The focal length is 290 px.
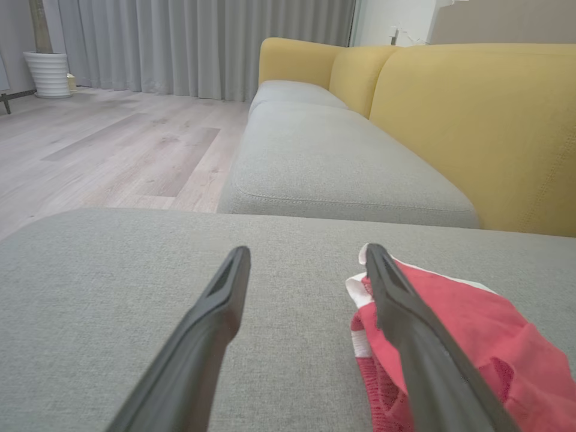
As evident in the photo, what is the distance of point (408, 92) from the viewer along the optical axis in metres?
1.097

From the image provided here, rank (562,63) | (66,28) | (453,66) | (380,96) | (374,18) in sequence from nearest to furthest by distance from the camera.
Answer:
(562,63), (453,66), (380,96), (374,18), (66,28)

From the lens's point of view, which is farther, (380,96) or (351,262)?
(380,96)

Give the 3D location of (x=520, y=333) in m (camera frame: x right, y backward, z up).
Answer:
(0.152, -0.176, -0.077)

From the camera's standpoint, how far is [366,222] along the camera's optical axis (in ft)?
1.372

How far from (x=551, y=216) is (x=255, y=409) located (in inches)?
26.57

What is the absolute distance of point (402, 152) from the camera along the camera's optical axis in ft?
2.780

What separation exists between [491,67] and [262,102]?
3.493ft

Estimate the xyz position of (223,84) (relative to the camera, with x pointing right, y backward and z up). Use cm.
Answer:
(-74.2, -349.1, 152.5)

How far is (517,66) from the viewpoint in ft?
2.040

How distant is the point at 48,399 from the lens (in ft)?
0.574

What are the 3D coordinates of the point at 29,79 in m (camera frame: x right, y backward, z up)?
(-2.306, -2.680, 1.219)

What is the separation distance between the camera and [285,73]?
2.628m

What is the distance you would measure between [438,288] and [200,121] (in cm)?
255.7

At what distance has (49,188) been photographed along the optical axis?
1.212 metres

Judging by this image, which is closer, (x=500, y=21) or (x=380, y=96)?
(x=500, y=21)

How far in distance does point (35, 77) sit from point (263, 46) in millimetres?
2032

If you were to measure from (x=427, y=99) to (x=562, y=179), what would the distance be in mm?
552

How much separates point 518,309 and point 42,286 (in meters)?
0.442

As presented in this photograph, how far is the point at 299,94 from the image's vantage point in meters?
1.815

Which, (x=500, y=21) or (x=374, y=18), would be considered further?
(x=374, y=18)

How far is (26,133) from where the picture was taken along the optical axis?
179.8 centimetres

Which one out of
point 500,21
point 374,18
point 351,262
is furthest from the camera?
point 374,18
